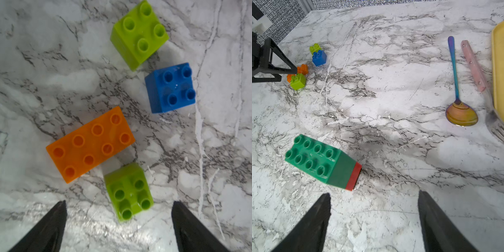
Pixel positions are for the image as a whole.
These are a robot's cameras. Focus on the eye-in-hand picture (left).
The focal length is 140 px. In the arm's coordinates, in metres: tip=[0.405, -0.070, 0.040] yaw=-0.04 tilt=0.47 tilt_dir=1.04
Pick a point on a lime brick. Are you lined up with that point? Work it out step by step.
Lime brick: at (129, 191)
Where the gripper would land: (114, 200)
Offset right in the picture ≈ 0.012 m
Offset up in the picture ≈ 0.003 m
Picture right, in the arm's axes = (cos(yaw), sin(yaw)) = (cos(-0.04), sin(-0.04)) = (0.999, -0.040)
Picture up, in the arm's axes = (-sin(yaw), cos(yaw)) = (0.040, 0.999)
Move = offset right * picture right + offset up * picture up = 0.012 * (0.999, -0.040) + 0.003 * (0.040, 0.999) = (0.012, 0.003) m
Goal = tip + move = (0.405, -0.070) + (0.012, 0.003) = (0.417, -0.067) m
Length of the move = sqrt(0.012^2 + 0.003^2) = 0.012 m
Lined up (within 0.02 m)? 0.012 < 0.02, so yes
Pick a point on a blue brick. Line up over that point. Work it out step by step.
Blue brick: at (170, 87)
Where the gripper would land: (114, 200)
Offset right in the picture ≈ 0.046 m
Offset up in the picture ≈ 0.079 m
Picture right, in the arm's axes = (cos(yaw), sin(yaw)) = (cos(-0.04), sin(-0.04)) = (0.999, -0.040)
Picture up, in the arm's axes = (-sin(yaw), cos(yaw)) = (0.040, 0.999)
Move = offset right * picture right + offset up * picture up = 0.046 * (0.999, -0.040) + 0.079 * (0.040, 0.999) = (0.049, 0.077) m
Goal = tip + move = (0.405, -0.070) + (0.049, 0.077) = (0.454, 0.007) m
Length of the move = sqrt(0.049^2 + 0.077^2) = 0.091 m
Lined up already (within 0.02 m)? 0.091 >= 0.02, so no
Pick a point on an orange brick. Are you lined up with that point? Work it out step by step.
Orange brick: at (89, 144)
Where the gripper would land: (114, 200)
Offset right in the picture ≈ -0.017 m
Offset up in the picture ≈ 0.038 m
Picture right, in the arm's axes = (cos(yaw), sin(yaw)) = (cos(-0.04), sin(-0.04)) = (0.999, -0.040)
Picture up, in the arm's axes = (-sin(yaw), cos(yaw)) = (0.040, 0.999)
Move = offset right * picture right + offset up * picture up = -0.017 * (0.999, -0.040) + 0.038 * (0.040, 0.999) = (-0.015, 0.039) m
Goal = tip + move = (0.405, -0.070) + (-0.015, 0.039) = (0.390, -0.031) m
Length of the move = sqrt((-0.015)^2 + 0.039^2) = 0.042 m
Lined up (within 0.02 m)? 0.042 >= 0.02, so no
